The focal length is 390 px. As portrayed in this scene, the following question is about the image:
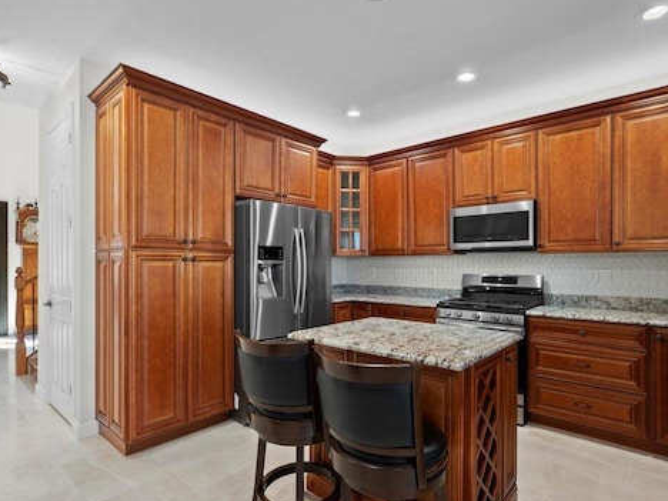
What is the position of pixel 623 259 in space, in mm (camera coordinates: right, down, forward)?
(2470, 75, 3187)

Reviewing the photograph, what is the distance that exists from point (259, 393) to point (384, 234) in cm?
313

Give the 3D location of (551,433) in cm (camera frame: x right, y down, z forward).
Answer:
(171, 143, 292)

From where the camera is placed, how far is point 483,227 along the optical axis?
12.2ft

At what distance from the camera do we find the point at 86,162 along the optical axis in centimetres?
314

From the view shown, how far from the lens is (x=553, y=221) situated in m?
3.32

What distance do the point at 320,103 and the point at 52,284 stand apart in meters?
2.92

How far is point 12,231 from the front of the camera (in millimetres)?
6963

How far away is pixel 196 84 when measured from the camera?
353 centimetres

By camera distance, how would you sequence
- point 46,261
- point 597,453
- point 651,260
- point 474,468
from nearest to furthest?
point 474,468 < point 597,453 < point 651,260 < point 46,261

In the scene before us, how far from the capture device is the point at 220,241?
3247 millimetres

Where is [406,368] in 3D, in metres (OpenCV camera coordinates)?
(0.23, 0.38, 1.24)

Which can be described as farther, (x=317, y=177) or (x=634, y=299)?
(x=317, y=177)

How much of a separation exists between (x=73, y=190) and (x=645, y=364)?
4.37m

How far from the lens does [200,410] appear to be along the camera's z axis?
309 cm

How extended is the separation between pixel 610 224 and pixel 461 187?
1.36 m

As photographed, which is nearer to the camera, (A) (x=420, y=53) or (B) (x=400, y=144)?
(A) (x=420, y=53)

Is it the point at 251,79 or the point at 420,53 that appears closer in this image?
the point at 420,53

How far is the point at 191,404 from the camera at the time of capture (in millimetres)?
3032

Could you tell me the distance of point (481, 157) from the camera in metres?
3.79

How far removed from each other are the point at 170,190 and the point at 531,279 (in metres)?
3.24

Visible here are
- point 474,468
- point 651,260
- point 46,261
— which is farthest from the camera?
point 46,261

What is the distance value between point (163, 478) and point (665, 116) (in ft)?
14.0
